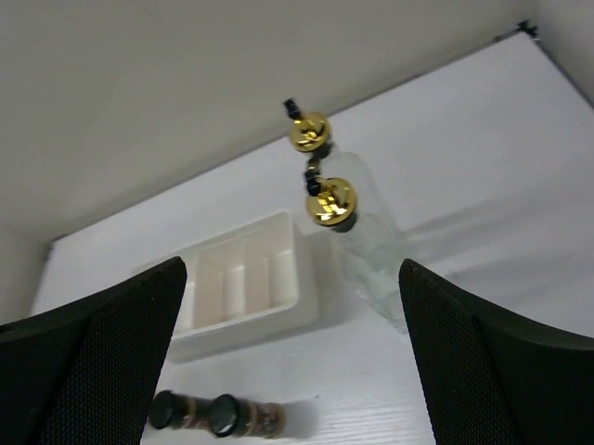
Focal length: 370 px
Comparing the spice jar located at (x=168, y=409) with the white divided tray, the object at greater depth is the white divided tray.
